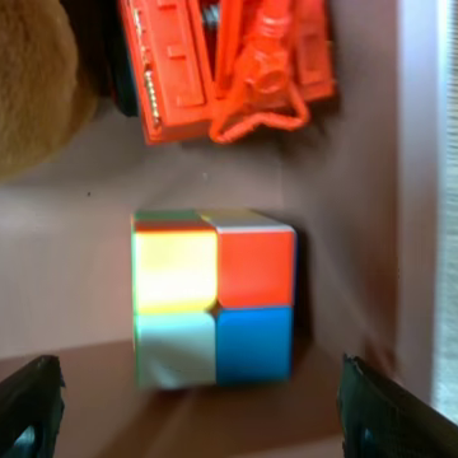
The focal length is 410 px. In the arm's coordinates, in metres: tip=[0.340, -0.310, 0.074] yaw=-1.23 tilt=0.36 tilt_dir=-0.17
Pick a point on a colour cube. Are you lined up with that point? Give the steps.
Colour cube: pixel (211, 256)
Spot straight below the gripper: (166, 283)
Gap right in the image ≈ 0.010 m
Gap up in the image ≈ 0.020 m
Image right, in the arm's axes = (cos(yaw), sin(yaw)) = (cos(-1.23), sin(-1.23)) = (0.334, -0.942)
Image up, in the arm's axes = (-sin(yaw), cos(yaw)) = (0.942, 0.334)
Move = gap right × image right + gap up × image up = 0.010 × (0.334, -0.942) + 0.020 × (0.942, 0.334) = (0.022, -0.003) m
Goal = tip + move = (0.340, -0.310) + (0.022, -0.003) = (0.362, -0.313) m
Distance to move = √(0.022² + (-0.003)²) = 0.022 m
Lined up (within 0.02 m)? 0.022 ≥ 0.02, so no
